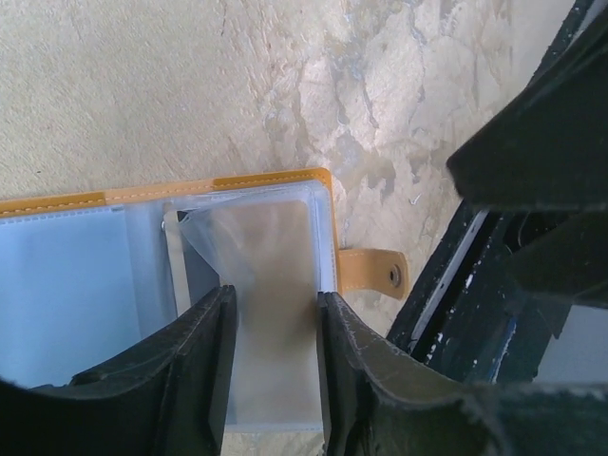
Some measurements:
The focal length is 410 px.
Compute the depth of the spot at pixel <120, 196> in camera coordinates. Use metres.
It's roughly 0.149 meters from the lens.
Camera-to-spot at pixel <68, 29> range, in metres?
The depth is 0.138 meters.
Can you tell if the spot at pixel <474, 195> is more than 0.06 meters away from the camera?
Yes
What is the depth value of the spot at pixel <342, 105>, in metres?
That's 0.207 meters.
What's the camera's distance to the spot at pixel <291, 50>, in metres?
Around 0.189 meters.
